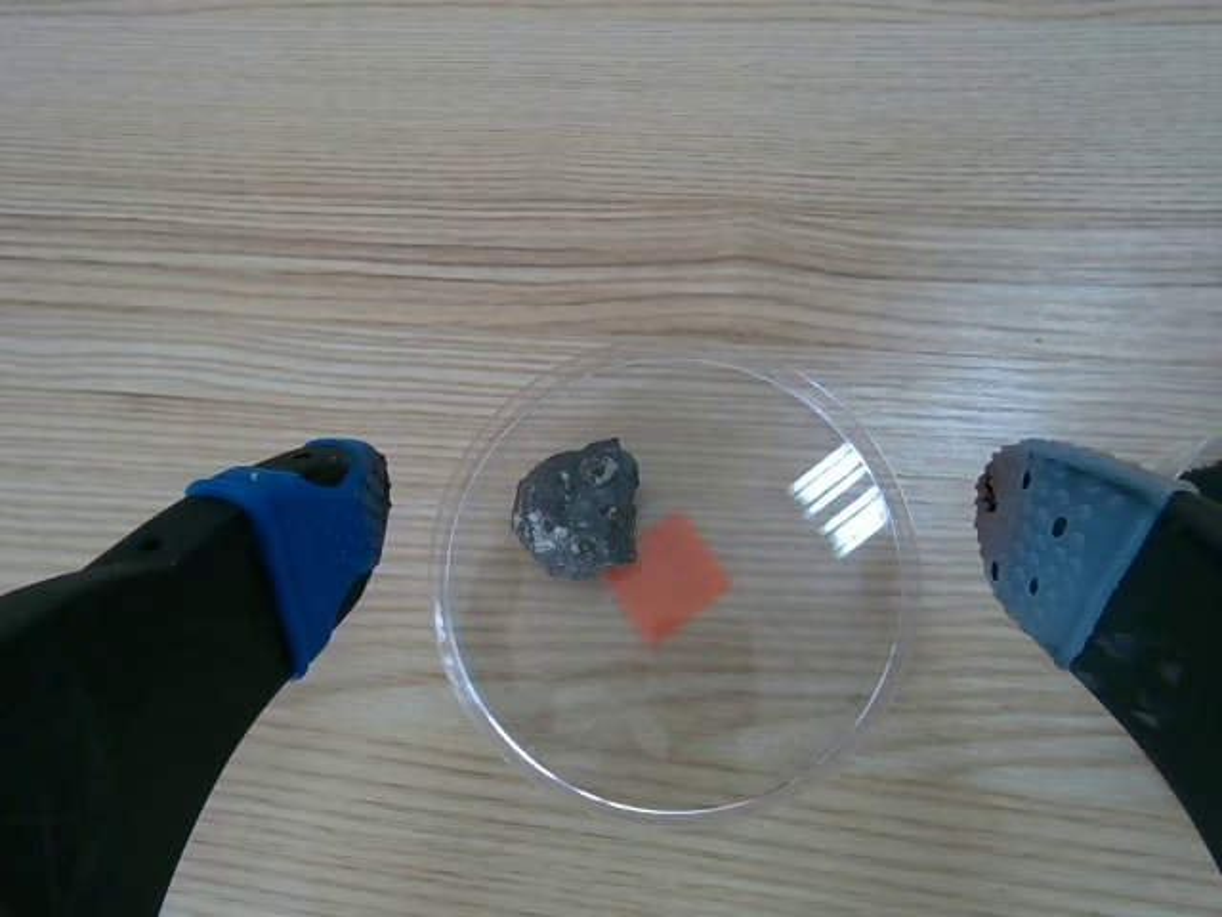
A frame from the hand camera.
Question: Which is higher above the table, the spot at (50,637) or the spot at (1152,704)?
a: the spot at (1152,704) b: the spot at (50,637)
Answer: b

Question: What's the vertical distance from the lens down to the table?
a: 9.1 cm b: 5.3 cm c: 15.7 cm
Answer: c

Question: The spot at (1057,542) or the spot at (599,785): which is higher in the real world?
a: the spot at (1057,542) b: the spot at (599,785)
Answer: a

